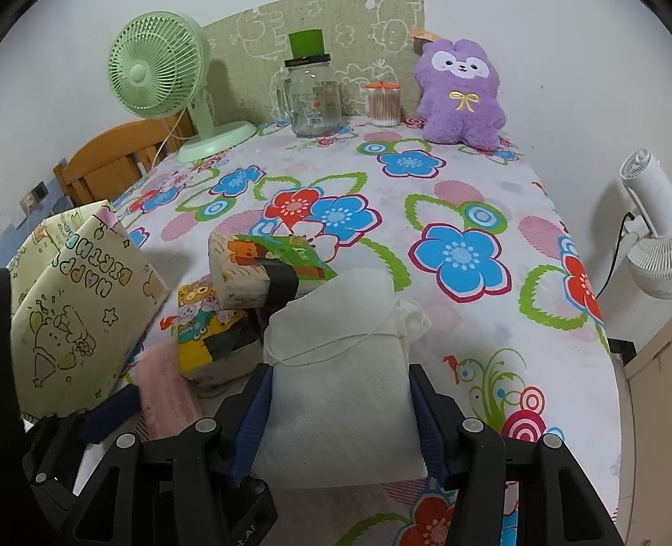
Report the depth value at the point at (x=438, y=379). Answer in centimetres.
13.9 centimetres
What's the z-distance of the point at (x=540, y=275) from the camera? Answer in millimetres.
180 millimetres
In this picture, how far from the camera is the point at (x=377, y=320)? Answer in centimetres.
10.6 centimetres
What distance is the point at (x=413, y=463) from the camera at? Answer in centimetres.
8.0 centimetres
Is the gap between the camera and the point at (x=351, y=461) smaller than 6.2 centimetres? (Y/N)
N
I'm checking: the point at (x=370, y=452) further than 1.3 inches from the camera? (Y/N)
Y
